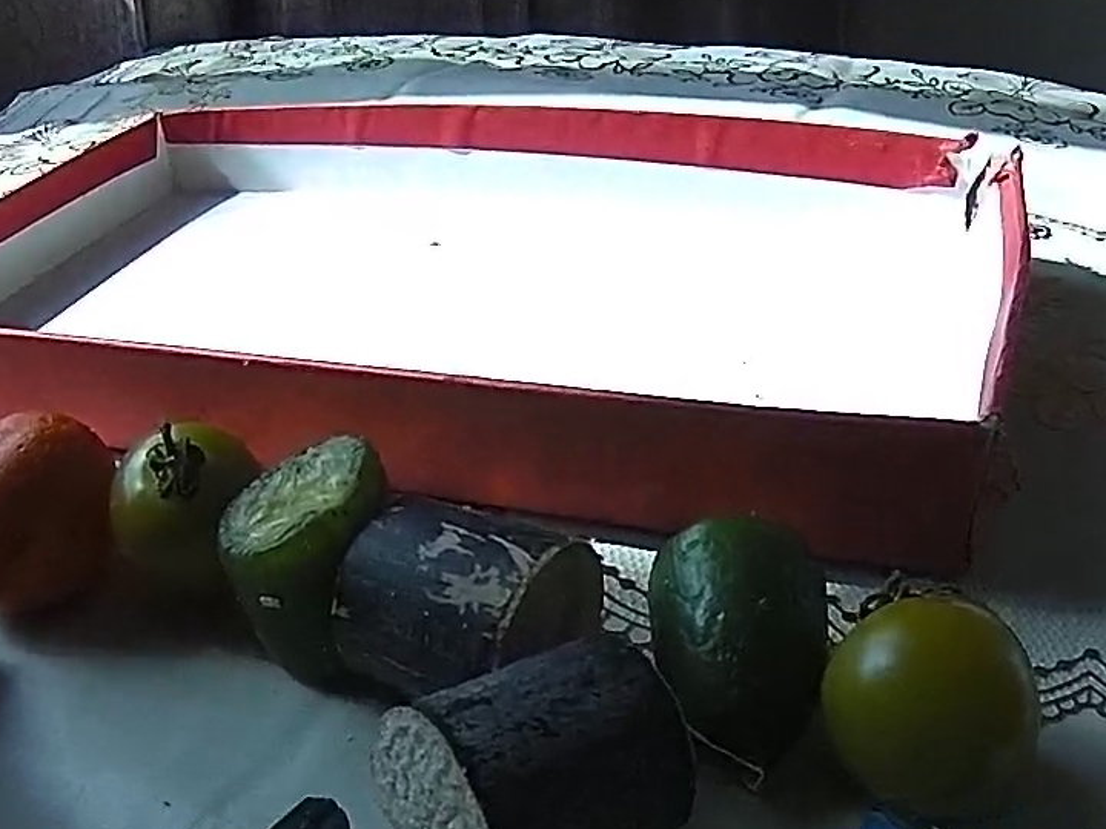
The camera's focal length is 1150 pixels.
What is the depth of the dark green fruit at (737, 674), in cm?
19.4
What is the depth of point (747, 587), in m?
0.187
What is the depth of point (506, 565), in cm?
18.0
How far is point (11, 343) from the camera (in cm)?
25.8
